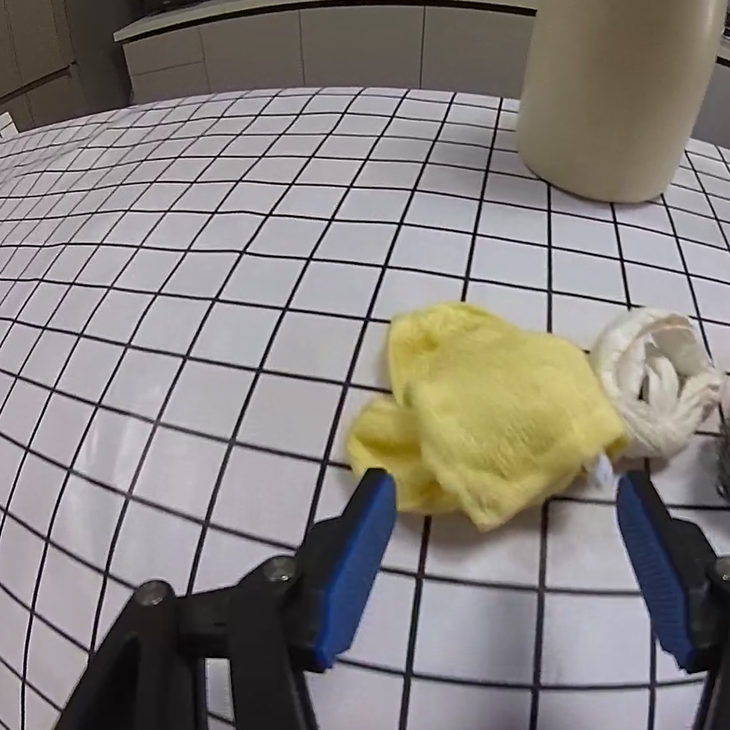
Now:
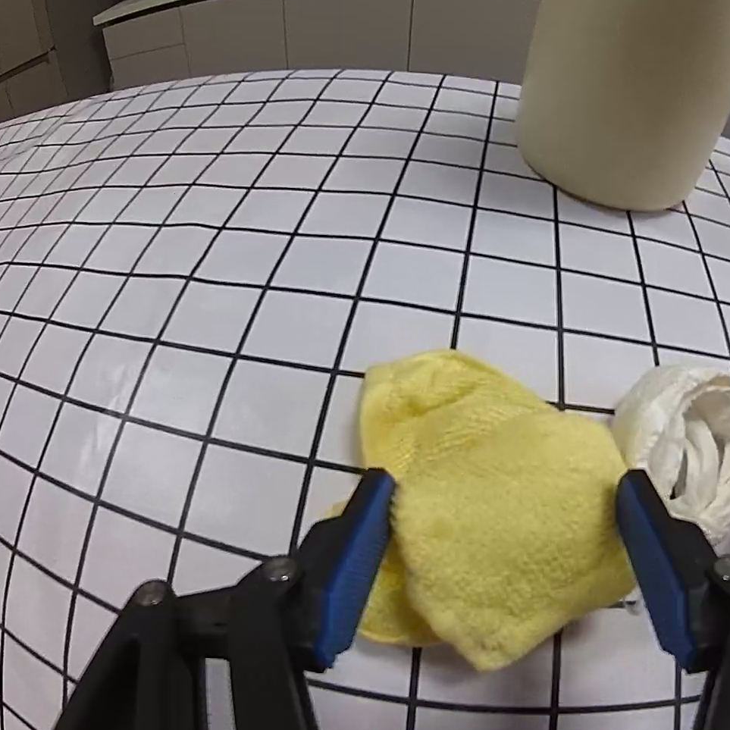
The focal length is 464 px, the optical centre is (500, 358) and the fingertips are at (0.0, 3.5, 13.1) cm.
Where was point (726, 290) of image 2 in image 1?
[696, 266]
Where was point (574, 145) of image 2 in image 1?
[564, 145]
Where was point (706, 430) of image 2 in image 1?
[668, 363]
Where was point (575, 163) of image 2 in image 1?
[565, 161]
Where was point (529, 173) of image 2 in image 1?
[527, 174]
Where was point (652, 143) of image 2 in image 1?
[627, 140]
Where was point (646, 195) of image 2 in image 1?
[625, 187]
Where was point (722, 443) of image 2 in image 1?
[683, 376]
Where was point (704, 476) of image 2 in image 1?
[664, 393]
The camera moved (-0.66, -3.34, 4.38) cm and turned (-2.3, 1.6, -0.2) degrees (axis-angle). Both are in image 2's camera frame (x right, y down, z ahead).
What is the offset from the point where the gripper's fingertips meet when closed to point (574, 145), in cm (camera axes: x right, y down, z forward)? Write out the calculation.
In image 1: (564, 145)
Lens distortion: significant, but it mostly cancels in the depth
With the camera's turn undone = (564, 145) rotated by (2.3, -1.6, 0.2) degrees = (553, 123)
Shift in y = 123 − 145 = -22 px
Pixels from centre = 123 − 358 = -235 px
Depth = (focal length × move down − pixels from centre × move ahead) / shift = (464 × (-3.34) − (-235) × 4.38) / (-22) = (-1549.76 − (-1029.3)) / (-22) = -520.46 / (-22) = 23.7 cm
Right of the camera ≈ 4.1 cm
Down from the camera ≈ -11.8 cm
Offset = (right, down, depth) − fingertips = (4.1, -11.8, 23.7) − (0.0, 3.5, 13.1) = (4.1, -15.3, 10.6) cm
Between the fingers? no
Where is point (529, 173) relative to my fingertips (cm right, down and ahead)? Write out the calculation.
In image 1: (527, 174)
Lens distortion: too large to triangulate
Depth by eye ≈ 27.0 cm
Right of the camera ≈ 1.8 cm
Down from the camera ≈ -11.4 cm
Offset = (right, down, depth) − fingertips = (1.8, -11.4, 27.0) − (0.0, 3.5, 13.1) = (1.8, -14.9, 13.9) cm
Between the fingers? no
